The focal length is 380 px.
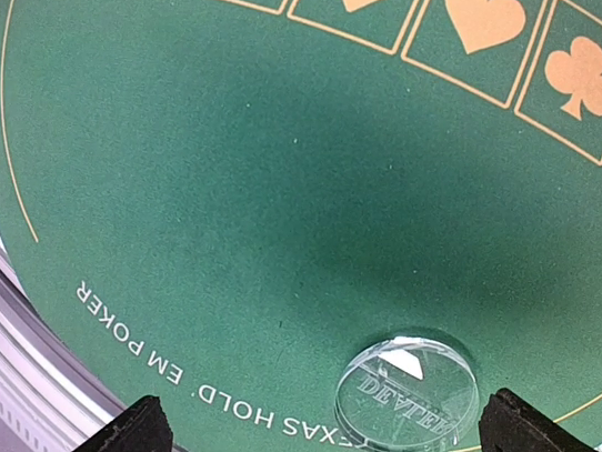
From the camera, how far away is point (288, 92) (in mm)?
133

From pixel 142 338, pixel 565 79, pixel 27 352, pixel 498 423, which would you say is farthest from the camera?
pixel 27 352

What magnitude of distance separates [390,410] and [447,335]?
40mm

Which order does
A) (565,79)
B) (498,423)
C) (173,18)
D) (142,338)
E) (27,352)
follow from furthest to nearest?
(27,352) → (142,338) → (173,18) → (565,79) → (498,423)

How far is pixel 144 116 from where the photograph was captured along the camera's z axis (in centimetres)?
14.7

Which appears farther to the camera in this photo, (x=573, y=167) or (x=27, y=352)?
(x=27, y=352)

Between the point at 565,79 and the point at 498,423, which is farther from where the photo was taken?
the point at 565,79

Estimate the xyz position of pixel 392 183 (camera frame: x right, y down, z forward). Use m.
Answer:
(0.032, -0.015, 0.131)

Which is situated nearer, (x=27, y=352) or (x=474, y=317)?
(x=474, y=317)

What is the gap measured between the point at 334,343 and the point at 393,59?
110 millimetres

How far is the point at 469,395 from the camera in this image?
136mm

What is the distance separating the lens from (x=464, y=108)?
120mm

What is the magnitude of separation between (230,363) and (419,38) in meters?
0.153

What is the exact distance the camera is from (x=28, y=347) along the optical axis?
19.9 centimetres

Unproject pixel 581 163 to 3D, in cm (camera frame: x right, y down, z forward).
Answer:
(10.4, -2.3, 11.3)

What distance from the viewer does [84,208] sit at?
162 mm

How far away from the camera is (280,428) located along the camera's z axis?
161 millimetres

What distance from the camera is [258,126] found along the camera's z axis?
0.137 meters

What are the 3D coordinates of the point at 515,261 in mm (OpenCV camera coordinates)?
(80, 13, 126)

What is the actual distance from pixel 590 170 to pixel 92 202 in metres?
0.213

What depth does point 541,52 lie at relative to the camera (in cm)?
10.9

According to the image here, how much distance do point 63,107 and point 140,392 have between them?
150 mm

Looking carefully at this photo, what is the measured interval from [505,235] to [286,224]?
82mm
